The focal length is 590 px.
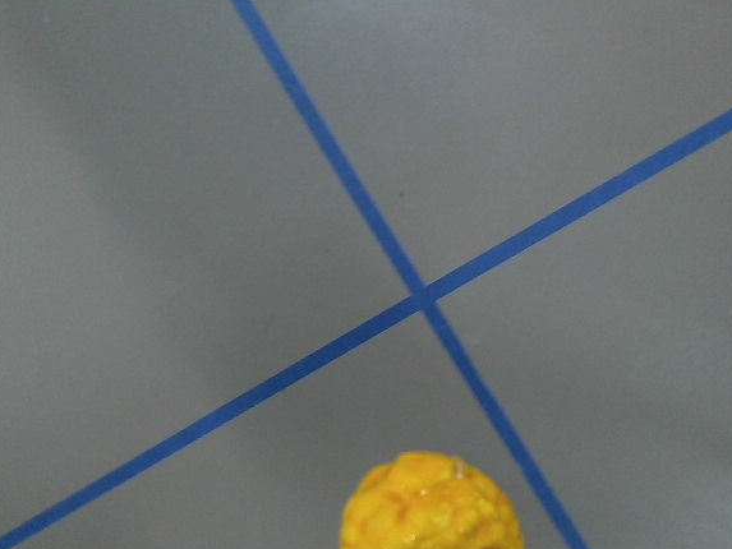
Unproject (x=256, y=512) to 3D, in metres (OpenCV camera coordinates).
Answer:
(-0.070, 0.153, 0.380)

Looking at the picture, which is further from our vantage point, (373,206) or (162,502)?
(162,502)

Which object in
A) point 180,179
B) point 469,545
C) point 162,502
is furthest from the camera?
point 162,502

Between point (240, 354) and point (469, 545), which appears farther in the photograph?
point (240, 354)

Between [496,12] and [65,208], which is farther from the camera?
[65,208]

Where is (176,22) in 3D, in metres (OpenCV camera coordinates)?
(-0.112, -0.149, 0.350)

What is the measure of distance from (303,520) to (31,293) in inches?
8.98

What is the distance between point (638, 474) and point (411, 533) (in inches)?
10.19

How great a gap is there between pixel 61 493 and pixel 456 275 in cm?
30.1

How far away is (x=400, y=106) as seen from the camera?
0.34 m

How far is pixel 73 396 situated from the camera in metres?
0.39

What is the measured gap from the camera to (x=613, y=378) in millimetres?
336

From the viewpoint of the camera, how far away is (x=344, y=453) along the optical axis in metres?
0.37

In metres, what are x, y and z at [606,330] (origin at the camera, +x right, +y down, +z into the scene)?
(0.137, 0.032, 0.334)

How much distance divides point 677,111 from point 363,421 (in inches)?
9.92

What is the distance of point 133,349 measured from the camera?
37.9 centimetres

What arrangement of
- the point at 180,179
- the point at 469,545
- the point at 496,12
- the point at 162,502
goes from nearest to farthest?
the point at 469,545 < the point at 496,12 < the point at 180,179 < the point at 162,502

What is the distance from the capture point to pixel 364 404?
0.36m

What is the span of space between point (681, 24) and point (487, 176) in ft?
0.42

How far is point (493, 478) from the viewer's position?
13.94 inches

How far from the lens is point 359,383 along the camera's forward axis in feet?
1.18

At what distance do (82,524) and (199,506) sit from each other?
8.6 cm

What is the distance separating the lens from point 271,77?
1.134 ft
